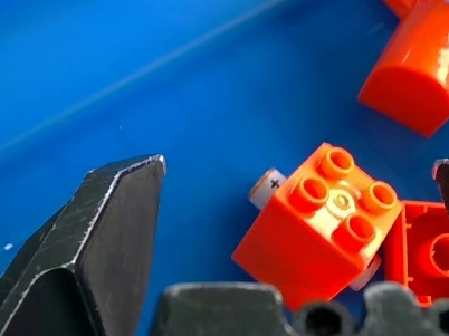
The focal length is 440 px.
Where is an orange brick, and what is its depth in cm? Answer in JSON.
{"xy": [316, 223], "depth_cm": 11.9}
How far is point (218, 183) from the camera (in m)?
0.15
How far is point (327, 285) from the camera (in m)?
0.12
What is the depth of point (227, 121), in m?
0.16
